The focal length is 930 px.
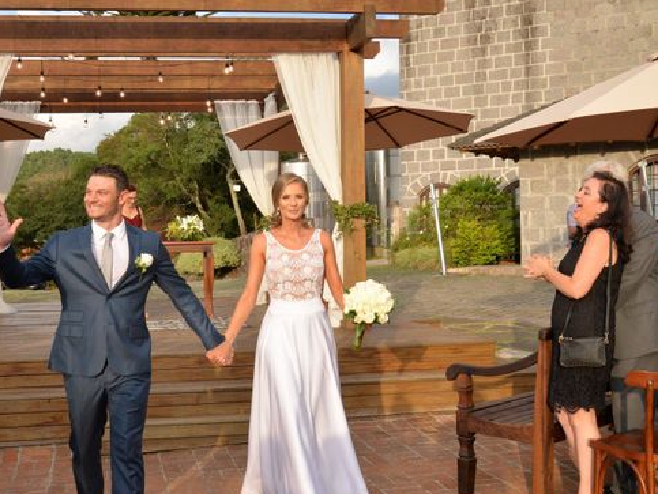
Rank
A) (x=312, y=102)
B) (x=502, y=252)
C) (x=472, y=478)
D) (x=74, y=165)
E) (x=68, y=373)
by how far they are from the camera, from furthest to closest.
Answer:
(x=74, y=165), (x=502, y=252), (x=312, y=102), (x=472, y=478), (x=68, y=373)

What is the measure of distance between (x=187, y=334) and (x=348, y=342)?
1812mm

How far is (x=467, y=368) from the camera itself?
562 cm

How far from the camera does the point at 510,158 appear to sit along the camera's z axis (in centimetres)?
2276

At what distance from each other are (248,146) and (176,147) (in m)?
20.2

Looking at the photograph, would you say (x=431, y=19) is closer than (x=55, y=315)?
No

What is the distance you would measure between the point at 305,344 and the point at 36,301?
37.1 ft

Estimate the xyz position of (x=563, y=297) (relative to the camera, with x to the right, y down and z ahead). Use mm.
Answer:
(1234, 266, 4957)

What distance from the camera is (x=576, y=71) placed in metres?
23.2

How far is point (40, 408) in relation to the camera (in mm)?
7172

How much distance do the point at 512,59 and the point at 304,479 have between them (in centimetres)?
2027

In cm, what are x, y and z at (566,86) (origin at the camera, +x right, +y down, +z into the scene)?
(587, -398, 2332)

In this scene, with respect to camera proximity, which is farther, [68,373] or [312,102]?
[312,102]

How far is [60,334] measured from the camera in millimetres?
4404

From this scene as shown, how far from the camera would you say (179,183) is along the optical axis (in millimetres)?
31601

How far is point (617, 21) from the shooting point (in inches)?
891

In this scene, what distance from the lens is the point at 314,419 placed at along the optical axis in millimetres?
5412

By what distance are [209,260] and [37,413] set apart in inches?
177

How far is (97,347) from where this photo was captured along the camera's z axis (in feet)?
14.2

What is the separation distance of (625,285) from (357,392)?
3364mm

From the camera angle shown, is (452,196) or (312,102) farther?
(452,196)

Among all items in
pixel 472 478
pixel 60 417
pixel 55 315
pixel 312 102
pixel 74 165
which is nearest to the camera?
pixel 472 478

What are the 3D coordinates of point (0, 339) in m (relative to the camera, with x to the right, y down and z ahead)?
(-3.24, 0.92, 9.13)
